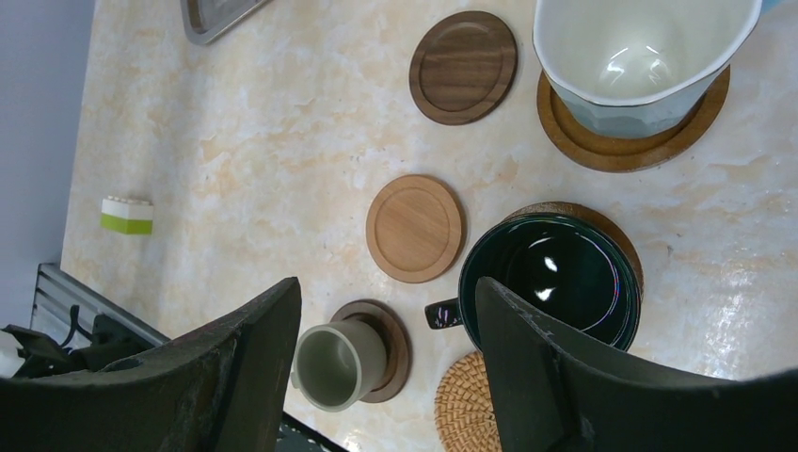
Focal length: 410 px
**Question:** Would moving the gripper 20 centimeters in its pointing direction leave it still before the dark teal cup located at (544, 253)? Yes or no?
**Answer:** no

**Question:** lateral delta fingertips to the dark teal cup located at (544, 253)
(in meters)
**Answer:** right 0.106 meters

